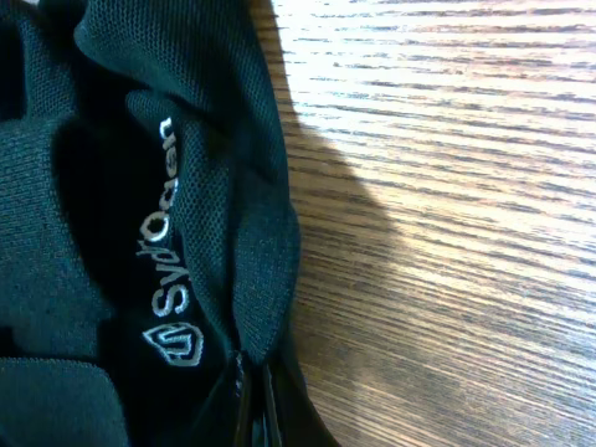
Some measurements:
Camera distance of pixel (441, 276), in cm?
9.7 cm.

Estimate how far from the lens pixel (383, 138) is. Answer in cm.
9.0 cm.

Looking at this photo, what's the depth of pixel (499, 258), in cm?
9.1 cm.

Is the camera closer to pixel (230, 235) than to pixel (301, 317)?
Yes.

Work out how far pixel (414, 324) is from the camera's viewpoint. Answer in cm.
10.5 cm.

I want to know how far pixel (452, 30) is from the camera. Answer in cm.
7.8 cm.

